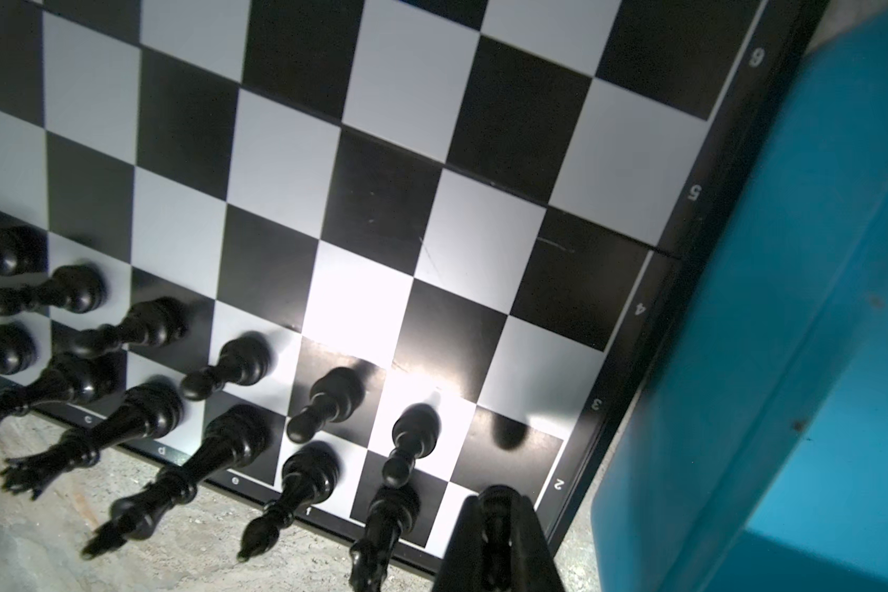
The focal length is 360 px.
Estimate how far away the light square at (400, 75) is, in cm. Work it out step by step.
True size ≈ 3.1 cm
Opposite edges: (353, 63), (462, 92)
Size in pixels = sqrt((462 - 353)^2 + (92 - 63)^2) = 113 px
Depth = focal length * true size / size in pixels = 360 * 3.1 / 113 = 9.9 cm
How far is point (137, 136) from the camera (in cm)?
11.0
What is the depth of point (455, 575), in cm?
6.6
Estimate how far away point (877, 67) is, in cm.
7.0
